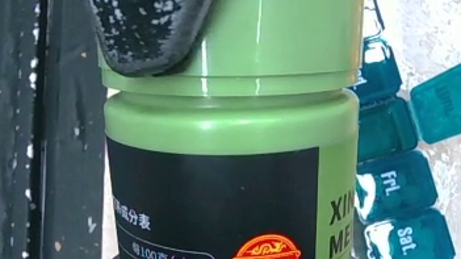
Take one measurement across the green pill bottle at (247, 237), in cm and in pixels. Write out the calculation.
Actual span ≈ 4.5 cm
Edge pixels: (117, 231), (350, 242)
Span in pixels = √((350 - 117)² + (242 - 231)²) = 233 px
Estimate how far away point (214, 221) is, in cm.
8.6
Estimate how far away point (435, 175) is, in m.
0.269
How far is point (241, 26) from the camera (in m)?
0.076
